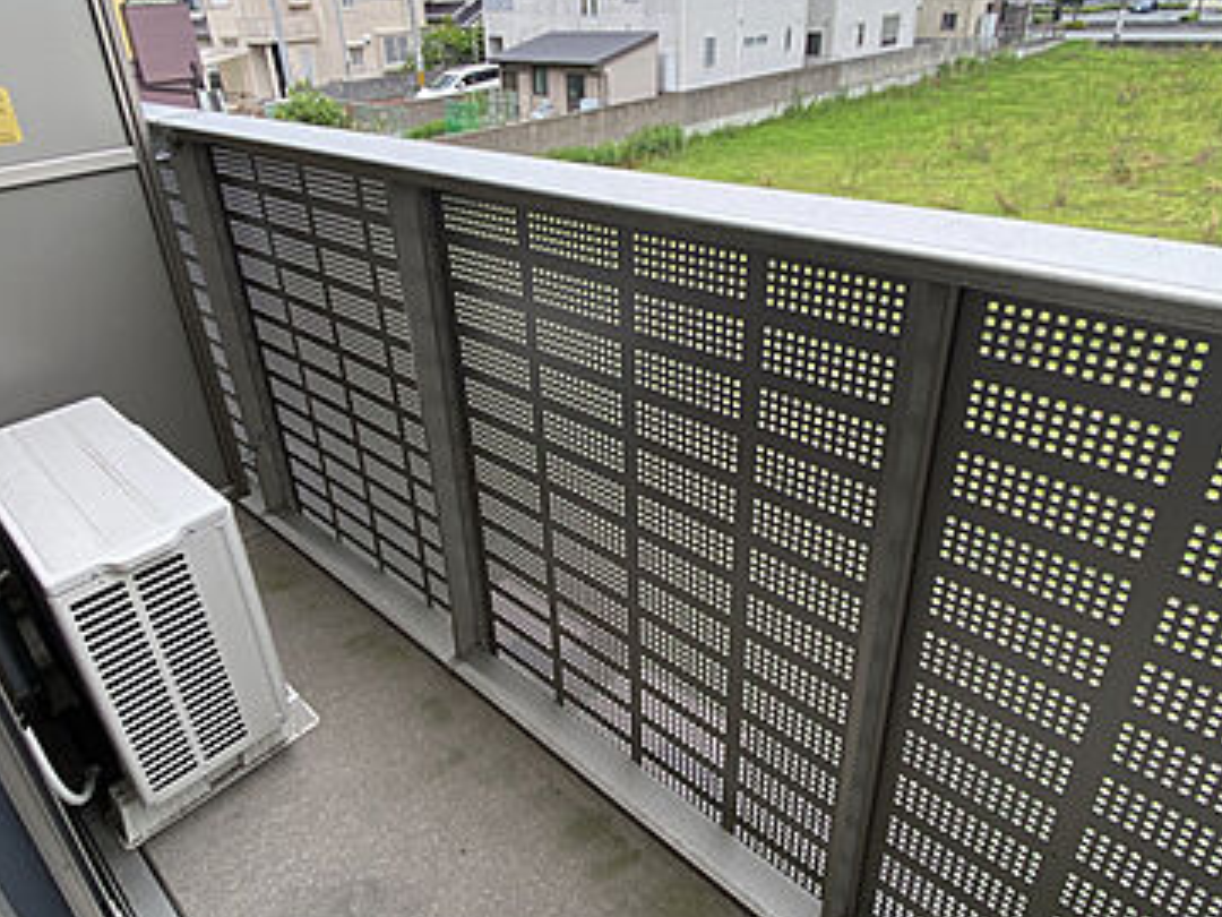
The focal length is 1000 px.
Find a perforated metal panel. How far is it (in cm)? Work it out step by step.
Location: (683, 497)
Edge pixels: (595, 219), (806, 884)
Apparent span = sqrt((806 - 595)^2 + (884 - 219)^2) = 698 px
Physical span ≈ 114.1 cm
Depth = focal length * physical span / apparent span = 1000 * 114.1 / 698 = 163.5 cm
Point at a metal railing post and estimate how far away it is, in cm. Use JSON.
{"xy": [884, 602], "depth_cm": 152.1}
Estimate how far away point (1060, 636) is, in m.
1.466
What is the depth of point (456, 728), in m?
1.884
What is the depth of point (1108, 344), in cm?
141.2
